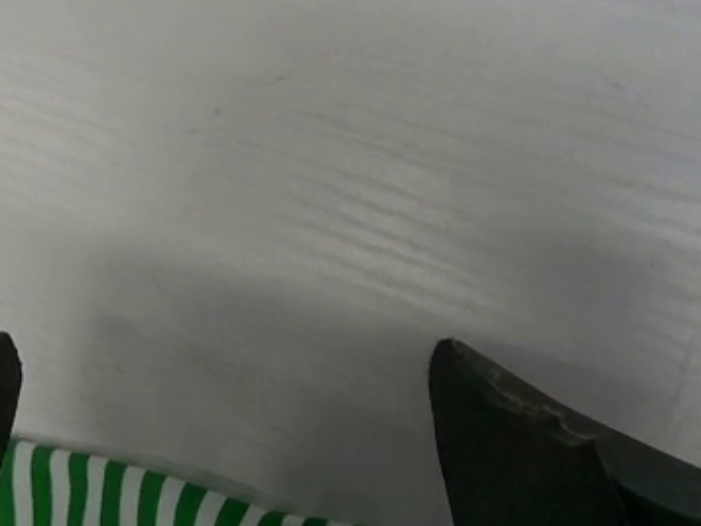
From where this photo was taken, how far away is the spot at pixel (314,509) (centimetres)?
16.0
Along the viewing direction, how far away is the spot at pixel (199,284) (centimetres)?
16.4
Report the depth value at the spot at pixel (627,180). In centimetres, please.
14.7
What's the distance between the spot at pixel (71,493) and the spot at pixel (276,136) (centimetres)?
9.4
Distance from camera to the spot at pixel (71,493): does it exceed 30 centimetres?
no
How far off is the spot at pixel (276,136) from whoever took this picture (centimetres)?
16.0
